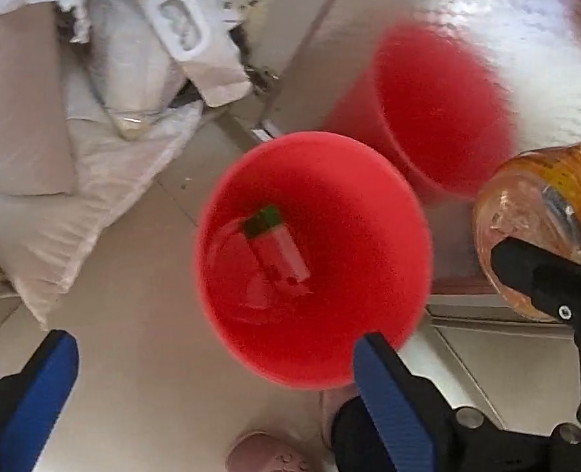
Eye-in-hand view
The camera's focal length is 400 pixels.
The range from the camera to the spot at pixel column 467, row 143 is 0.291 meters.
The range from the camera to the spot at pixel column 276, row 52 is 0.344 meters.
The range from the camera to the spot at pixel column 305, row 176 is 0.434 meters.
